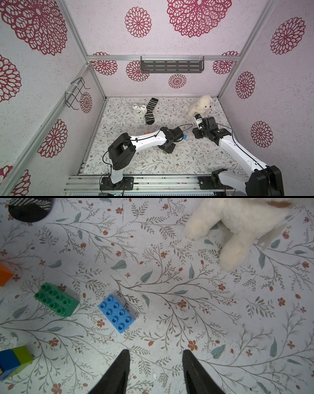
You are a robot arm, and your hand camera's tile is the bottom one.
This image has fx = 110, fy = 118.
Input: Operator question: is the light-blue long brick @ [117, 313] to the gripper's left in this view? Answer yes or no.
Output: Yes.
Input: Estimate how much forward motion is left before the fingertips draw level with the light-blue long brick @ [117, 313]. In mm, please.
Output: That'd be 99 mm.
